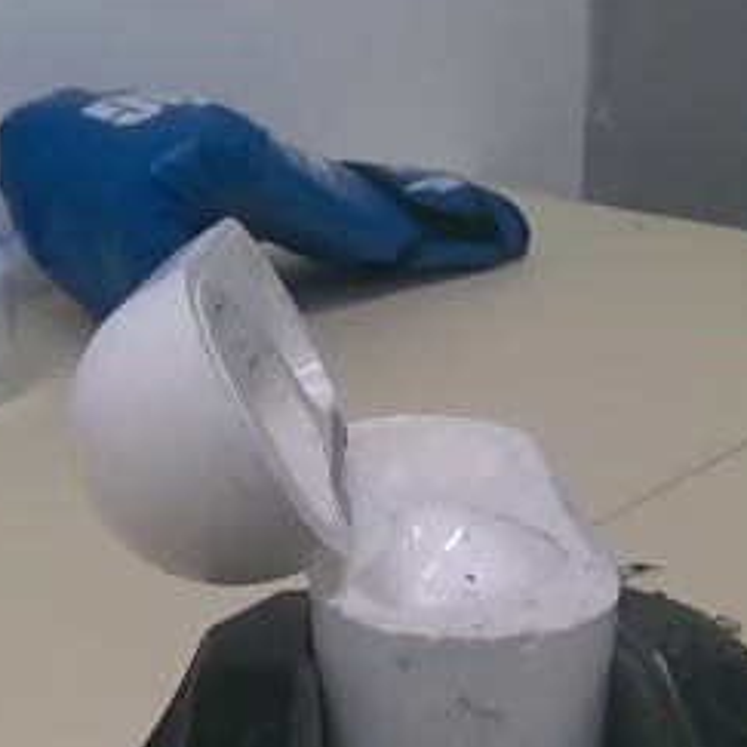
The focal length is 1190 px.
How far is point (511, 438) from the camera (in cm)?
9.9
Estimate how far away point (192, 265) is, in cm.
8.1
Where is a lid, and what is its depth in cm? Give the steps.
Pixel: (213, 434)
Edges: (141, 289), (278, 577)
Size in pixels = sqrt((278 - 141)^2 + (577 - 289)^2) = 319 px
Real size: about 2.1 cm
Depth = focal length * real size / size in pixels = 1190 * 2.1 / 319 = 7.8 cm
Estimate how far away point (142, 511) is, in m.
0.078
